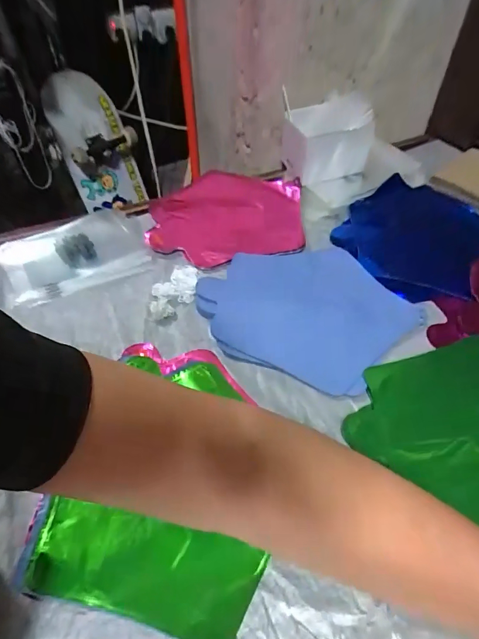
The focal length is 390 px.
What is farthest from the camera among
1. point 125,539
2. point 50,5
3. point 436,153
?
point 50,5

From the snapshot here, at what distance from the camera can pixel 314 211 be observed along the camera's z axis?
0.62 m

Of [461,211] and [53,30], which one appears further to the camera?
[53,30]

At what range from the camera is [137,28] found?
108.2cm

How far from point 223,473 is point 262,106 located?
1.896ft

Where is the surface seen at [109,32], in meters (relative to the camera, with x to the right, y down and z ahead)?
(-0.376, -0.830, 1.137)

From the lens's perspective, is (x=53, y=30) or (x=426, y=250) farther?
(x=53, y=30)

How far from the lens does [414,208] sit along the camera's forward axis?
61.2 centimetres

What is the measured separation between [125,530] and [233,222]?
42.4 cm

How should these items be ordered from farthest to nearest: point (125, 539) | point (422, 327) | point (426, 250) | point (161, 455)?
point (426, 250) → point (422, 327) → point (125, 539) → point (161, 455)

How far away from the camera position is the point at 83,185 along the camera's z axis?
102.2cm

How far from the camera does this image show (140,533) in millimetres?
316

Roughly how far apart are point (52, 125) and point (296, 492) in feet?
3.35

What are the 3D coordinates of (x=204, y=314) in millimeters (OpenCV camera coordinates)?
(-42, -5, 473)

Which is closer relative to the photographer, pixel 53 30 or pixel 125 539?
pixel 125 539

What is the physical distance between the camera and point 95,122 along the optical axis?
0.97 metres

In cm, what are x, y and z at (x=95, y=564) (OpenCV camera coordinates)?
(-11.3, 19.3, 30.1)

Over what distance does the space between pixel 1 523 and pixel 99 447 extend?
0.637ft

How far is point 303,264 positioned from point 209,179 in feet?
0.79

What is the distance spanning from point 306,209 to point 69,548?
53.9 centimetres

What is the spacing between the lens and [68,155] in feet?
3.19

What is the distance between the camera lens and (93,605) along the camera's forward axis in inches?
11.03

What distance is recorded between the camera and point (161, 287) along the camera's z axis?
490mm
